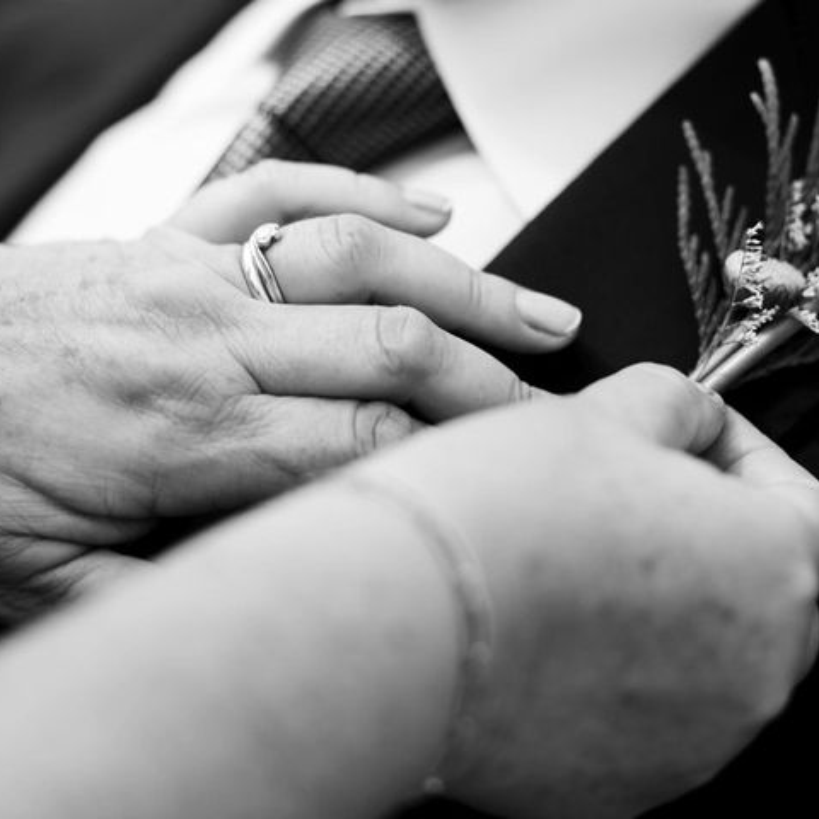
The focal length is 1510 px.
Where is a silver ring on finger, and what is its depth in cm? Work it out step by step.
Location: (261, 265)
Endpoints: (260, 227), (263, 301)
Span in pixels = sqrt((263 - 260)^2 + (301 - 227)^2) = 74 px
Actual span ≈ 1.9 cm
Distance from the camera = focal length * actual span / span in pixels = 1510 * 1.9 / 74 = 38.8 cm
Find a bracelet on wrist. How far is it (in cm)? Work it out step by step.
Location: (468, 615)
Endpoints: (413, 492), (444, 792)
Span in pixels = sqrt((444 - 413)^2 + (792 - 492)^2) = 302 px
Actual span ≈ 5.5 cm
Distance from the camera = focal length * actual span / span in pixels = 1510 * 5.5 / 302 = 27.5 cm
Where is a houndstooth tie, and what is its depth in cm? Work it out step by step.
Location: (347, 96)
Endpoints: (209, 174), (430, 62)
Span in pixels = sqrt((430 - 209)^2 + (174 - 62)^2) = 248 px
Actual span ≈ 7.5 cm
Distance from the camera = focal length * actual span / span in pixels = 1510 * 7.5 / 248 = 45.7 cm
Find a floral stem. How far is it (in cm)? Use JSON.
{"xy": [772, 336], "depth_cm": 37.3}
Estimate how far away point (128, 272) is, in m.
0.38
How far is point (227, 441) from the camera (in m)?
0.36
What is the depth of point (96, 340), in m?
0.37
